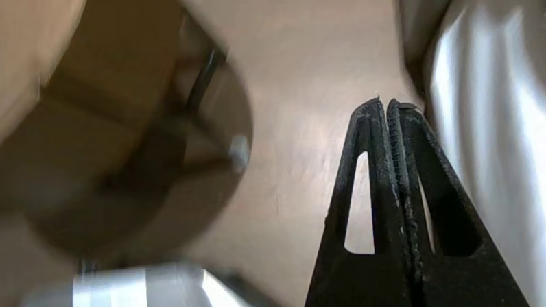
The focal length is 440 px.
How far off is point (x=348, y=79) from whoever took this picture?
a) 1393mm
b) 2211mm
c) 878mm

c)

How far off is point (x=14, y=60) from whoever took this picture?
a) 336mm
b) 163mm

a)

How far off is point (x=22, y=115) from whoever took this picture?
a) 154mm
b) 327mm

b)

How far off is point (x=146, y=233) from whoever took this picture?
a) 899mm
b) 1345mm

a)

